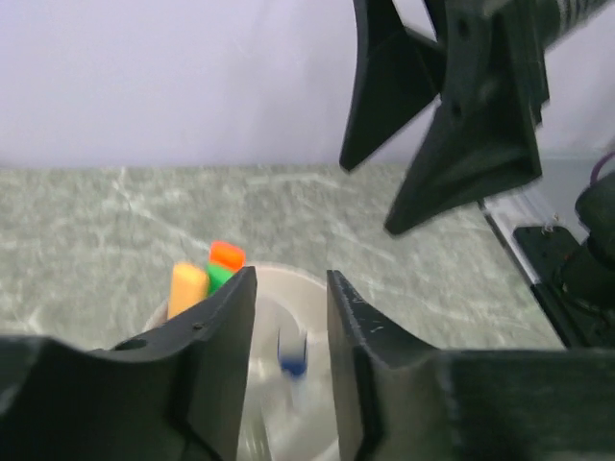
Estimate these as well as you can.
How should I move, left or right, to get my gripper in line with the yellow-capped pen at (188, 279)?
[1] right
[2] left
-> 2
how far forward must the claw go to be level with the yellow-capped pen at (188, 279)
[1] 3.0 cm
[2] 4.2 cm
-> 2
